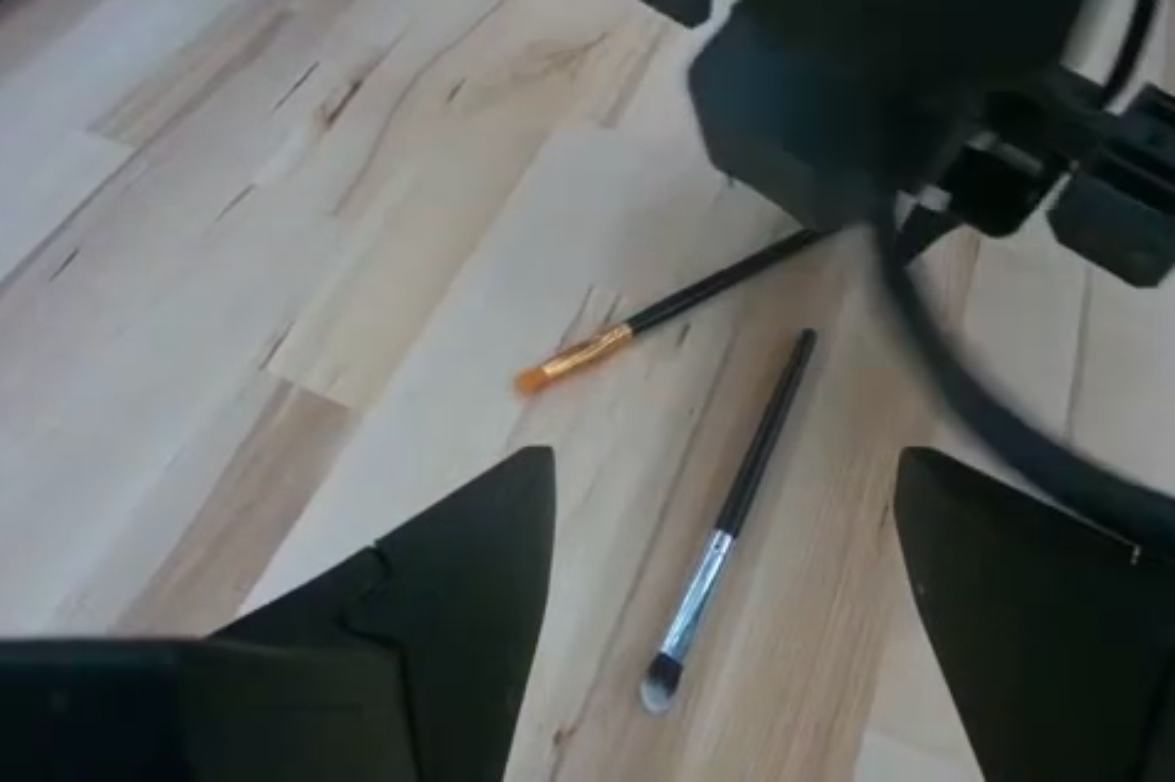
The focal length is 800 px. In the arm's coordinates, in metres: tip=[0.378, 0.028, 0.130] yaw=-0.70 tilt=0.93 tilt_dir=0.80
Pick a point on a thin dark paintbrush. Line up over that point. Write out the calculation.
Thin dark paintbrush: at (667, 667)
Where the gripper would land: (657, 677)
Error right in the image ≈ 0.002 m
Error up in the image ≈ 0.003 m
Image right, in the arm's axes = (cos(yaw), sin(yaw)) = (cos(-0.70), sin(-0.70)) = (0.765, -0.644)
Image up, in the arm's axes = (-sin(yaw), cos(yaw)) = (0.644, 0.765)
Move = error right × image right + error up × image up = 0.002 × (0.765, -0.644) + 0.003 × (0.644, 0.765) = (0.003, 0.001) m
Goal = tip + move = (0.378, 0.028) + (0.003, 0.001) = (0.381, 0.029) m
Length of the move = √(0.003² + 0.001²) = 0.003 m
Lined up to begin with (within 0.02 m)? 0.003 < 0.02, so yes
